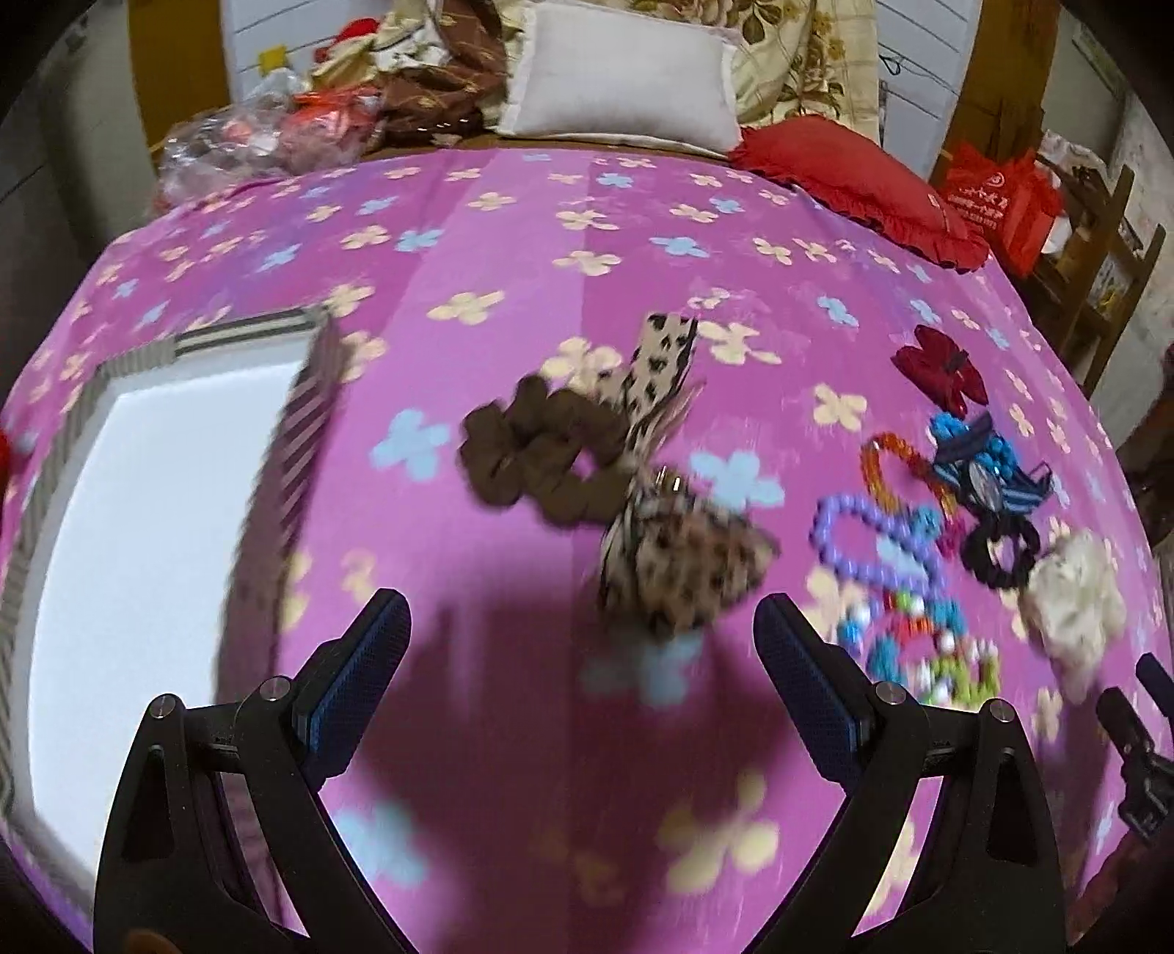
i want the leopard-print bow at (682, 558) where the brown scrunchie at (523, 448) is. how far left/right, up/down and forward/back in camera terms? (in cm) A rough figure will do.
left by 5 cm, up by 4 cm and forward by 3 cm
Which way across the photo must the red cushion at (813, 153) be dragged so that it reaches the brown scrunchie at (523, 448)? Answer right or left.
left
Would the gripper, opening to 8.8 cm, be too small for the brown scrunchie at (523, 448)? (yes/no)
no
Is the red cushion at (813, 153) supposed to come closer to the camera or go farther from the camera to get to the leopard-print bow at (682, 558)?
closer
To get to the leopard-print bow at (682, 558), what vertical direction in the photo does the red cushion at (813, 153) need to move in?
down
